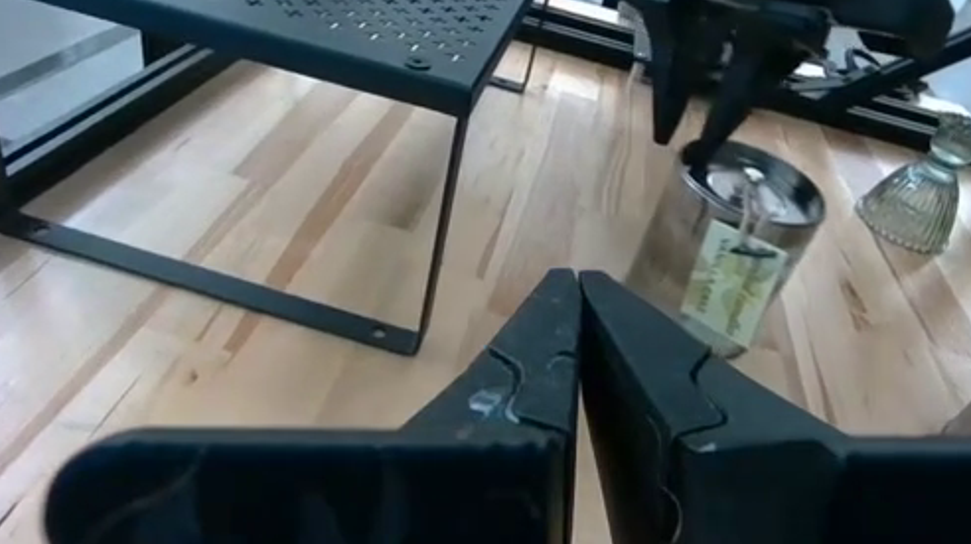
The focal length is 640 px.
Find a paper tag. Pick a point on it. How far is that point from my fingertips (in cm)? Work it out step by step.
Where the fingertips would meet: at (578, 312), depth ≈ 11.0 cm
Paper tag: at (737, 274), depth ≈ 29.6 cm
Forward = object depth - fingertip depth = 29.6 - 11.0 = 18.6 cm
Right of the fingertips ≈ 9.1 cm
Down from the fingertips ≈ 1.6 cm
Total distance = √(forward² + right² + down²) = √(18.6² + 9.1² + 1.6²) = 20.8 cm
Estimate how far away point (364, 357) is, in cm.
28.9
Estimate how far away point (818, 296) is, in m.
0.401
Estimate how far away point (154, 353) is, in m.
0.267
